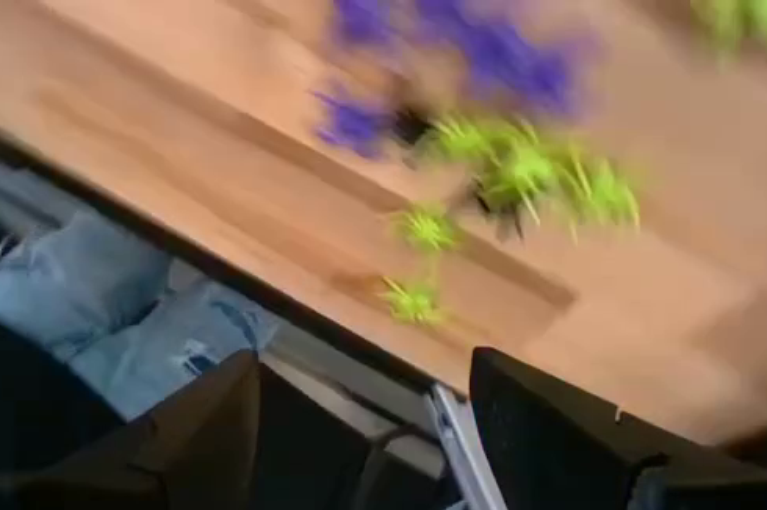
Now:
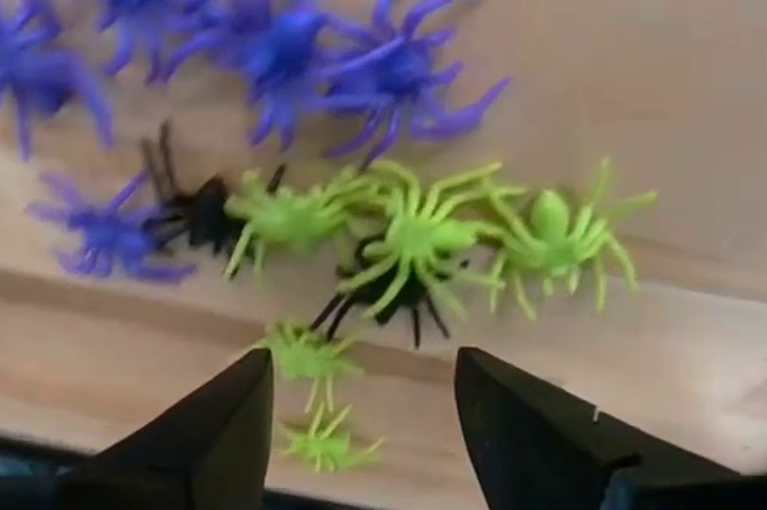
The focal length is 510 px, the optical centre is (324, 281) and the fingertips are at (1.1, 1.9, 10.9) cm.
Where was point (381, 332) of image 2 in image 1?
[482, 225]
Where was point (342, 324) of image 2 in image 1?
[458, 212]
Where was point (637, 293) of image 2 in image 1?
[639, 236]
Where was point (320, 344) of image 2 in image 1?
[441, 223]
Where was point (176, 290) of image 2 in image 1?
[367, 164]
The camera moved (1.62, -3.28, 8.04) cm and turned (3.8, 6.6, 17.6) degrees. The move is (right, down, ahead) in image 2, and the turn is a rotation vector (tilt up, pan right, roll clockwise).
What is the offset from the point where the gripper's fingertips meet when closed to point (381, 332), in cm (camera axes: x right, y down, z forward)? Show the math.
Same point in image 1: (482, 225)
Lens distortion: small
With the camera's turn undone = (482, 225) rotated by (-3.8, -6.6, -17.6) degrees = (401, 225)
Shift in y = 225 - 332 = -107 px
Pixels from centre = 225 - 281 = -56 px
Depth = (focal length * move down - pixels from centre * move ahead) / shift = (510 * (-3.28) - (-56) * 8.04) / (-107) = (-1672.8 - (-450.24)) / (-107) = -1222.56 / (-107) = 11.4 cm
Right of the camera = (x - centre x) * depth / focal length = (381 - 324) * 11.4 / 510 = 1.3 cm
Down from the camera = (y - centre y) * depth / focal length = (332 - 281) * 11.4 / 510 = 1.1 cm
Offset = (right, down, depth) - fingertips = (1.3, 1.1, 11.4) - (1.1, 1.9, 10.9) = (0.2, -0.8, 0.5) cm
Would the fingertips close on that exact spot? maybe
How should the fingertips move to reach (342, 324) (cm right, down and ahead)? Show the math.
Same point in image 1: (458, 212)
Lens distortion: small
With the camera's turn undone = (458, 212) rotated by (-3.8, -6.6, -17.6) degrees = (376, 219)
Shift in y = 219 - 324 = -105 px
Pixels from centre = 219 - 281 = -62 px
Depth = (focal length * move down - pixels from centre * move ahead) / shift = (510 * (-3.28) - (-62) * 8.04) / (-105) = (-1672.8 - (-498.48)) / (-105) = -1174.32 / (-105) = 11.2 cm
Right of the camera = (x - centre x) * depth / focal length = (342 - 324) * 11.2 / 510 = 0.4 cm
Down from the camera = (y - centre y) * depth / focal length = (324 - 281) * 11.2 / 510 = 0.9 cm
Offset = (right, down, depth) - fingertips = (0.4, 0.9, 11.2) - (1.1, 1.9, 10.9) = (-0.7, -1.0, 0.3) cm
Would the fingertips close on that exact spot? yes
